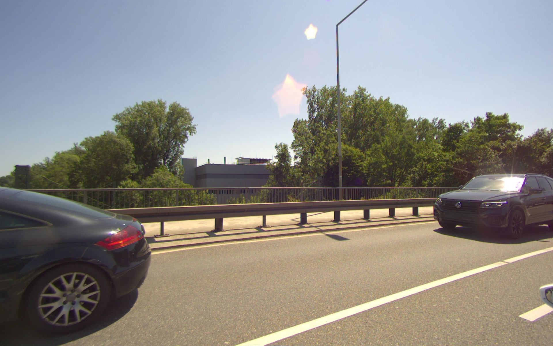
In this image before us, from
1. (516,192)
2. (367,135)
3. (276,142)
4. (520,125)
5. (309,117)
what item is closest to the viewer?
(516,192)

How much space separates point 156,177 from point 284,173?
24.2 meters

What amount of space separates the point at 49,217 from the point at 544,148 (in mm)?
34480

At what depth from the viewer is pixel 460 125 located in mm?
32176

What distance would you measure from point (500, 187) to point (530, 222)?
9.07 ft

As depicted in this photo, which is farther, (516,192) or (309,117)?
(309,117)

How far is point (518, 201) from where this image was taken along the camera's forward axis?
7398mm

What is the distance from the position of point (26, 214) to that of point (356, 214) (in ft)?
30.3

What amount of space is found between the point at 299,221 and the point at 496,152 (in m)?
28.7

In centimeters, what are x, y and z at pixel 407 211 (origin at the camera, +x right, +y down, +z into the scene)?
(520, 142, 1142)

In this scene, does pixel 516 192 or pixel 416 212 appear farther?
pixel 416 212

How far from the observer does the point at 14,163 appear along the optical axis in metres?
9.69

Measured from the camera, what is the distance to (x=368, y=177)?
43.6 m

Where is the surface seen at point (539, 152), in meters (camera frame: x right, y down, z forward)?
(23.76, -1.94, 25.83)

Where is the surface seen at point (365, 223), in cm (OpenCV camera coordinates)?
(267, 145, 874)

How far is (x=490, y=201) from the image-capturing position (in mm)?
7645

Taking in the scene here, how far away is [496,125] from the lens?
31577 millimetres

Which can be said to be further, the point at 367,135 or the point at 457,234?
the point at 367,135

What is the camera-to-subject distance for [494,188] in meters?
8.29

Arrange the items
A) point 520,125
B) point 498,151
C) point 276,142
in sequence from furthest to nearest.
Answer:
point 276,142
point 520,125
point 498,151

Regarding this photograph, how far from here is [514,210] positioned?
756cm

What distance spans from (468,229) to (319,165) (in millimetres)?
38586

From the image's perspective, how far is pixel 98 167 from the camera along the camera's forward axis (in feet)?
244
